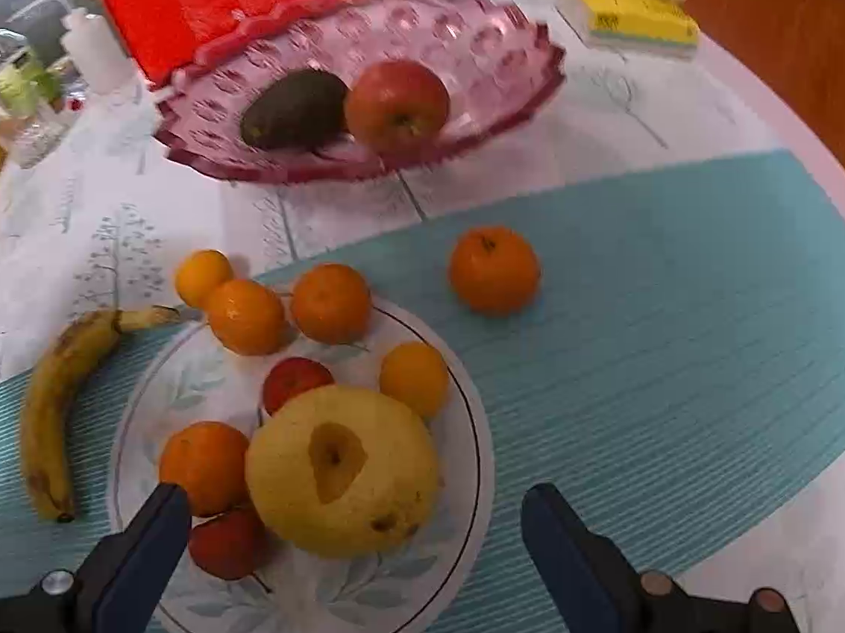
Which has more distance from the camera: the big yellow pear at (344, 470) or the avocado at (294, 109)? The avocado
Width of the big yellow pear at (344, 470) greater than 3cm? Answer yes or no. Yes
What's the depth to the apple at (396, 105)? 23.5cm
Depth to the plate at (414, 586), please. 18.0cm
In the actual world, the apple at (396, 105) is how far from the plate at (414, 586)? 25.3cm
